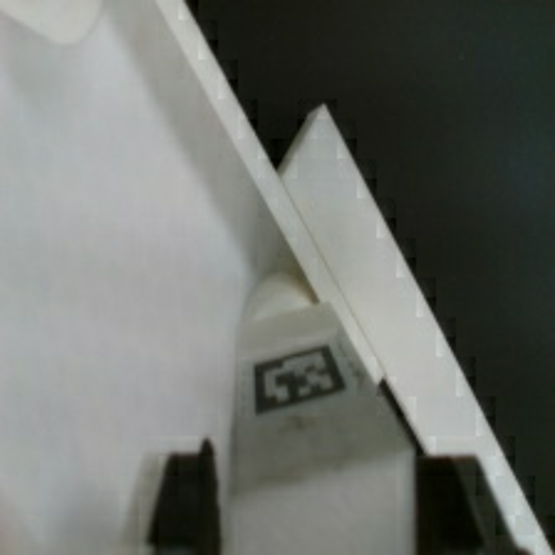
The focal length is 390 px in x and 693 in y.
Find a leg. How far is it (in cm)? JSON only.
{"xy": [298, 372], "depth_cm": 9.2}
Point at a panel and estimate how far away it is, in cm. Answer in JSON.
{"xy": [100, 249], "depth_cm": 15.3}
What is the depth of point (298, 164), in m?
0.133
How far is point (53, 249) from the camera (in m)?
0.151
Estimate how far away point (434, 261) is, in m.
0.170
